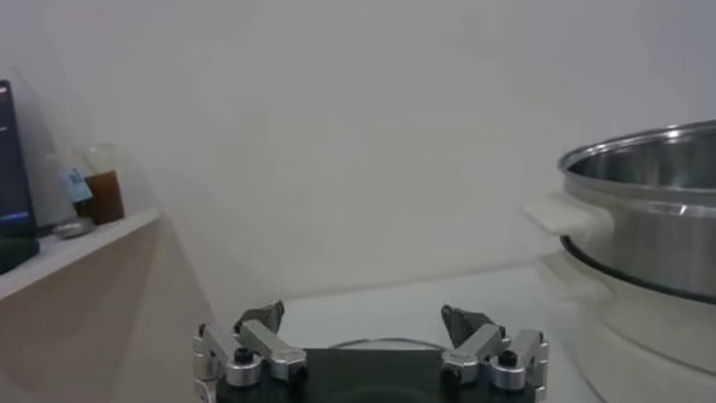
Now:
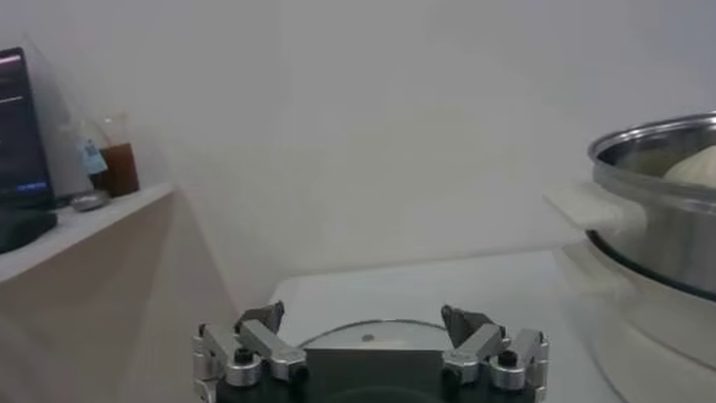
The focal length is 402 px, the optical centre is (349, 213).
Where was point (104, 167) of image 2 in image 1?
[88, 195]
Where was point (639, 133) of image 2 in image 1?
[605, 147]
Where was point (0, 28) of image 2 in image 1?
out of view
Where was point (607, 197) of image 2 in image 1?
[576, 205]
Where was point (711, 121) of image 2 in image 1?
[668, 135]
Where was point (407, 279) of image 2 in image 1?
[393, 299]
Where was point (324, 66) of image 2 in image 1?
[307, 93]
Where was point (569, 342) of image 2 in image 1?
[553, 353]
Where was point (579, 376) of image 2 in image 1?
[564, 386]
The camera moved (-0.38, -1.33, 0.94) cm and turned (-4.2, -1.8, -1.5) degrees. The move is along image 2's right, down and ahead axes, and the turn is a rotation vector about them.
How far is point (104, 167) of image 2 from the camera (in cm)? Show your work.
Match in image 1: (88, 195)
Lens distortion: small
With the camera's turn undone = (88, 195) rotated by (4.2, 1.8, 1.5) degrees = (105, 159)
Disparity in y = 159 - 167 = -8 px, too small to triangulate
Depth ≈ 62.7 cm
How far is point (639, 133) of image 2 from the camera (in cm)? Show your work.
Match in image 1: (605, 147)
Lens distortion: small
With the camera's turn undone = (605, 147) rotated by (4.2, 1.8, 1.5) degrees = (629, 122)
Disparity in y = 122 - 133 = -11 px
Pixels from centre = 122 - 213 = -91 px
Depth = (focal length · move down - pixels from centre · move ahead) / disparity = (402 · (-1.33) - (-91) · 0.94) / (-11) = (-534.66 - (-85.54)) / (-11) = -449.12 / (-11) = 40.8 cm
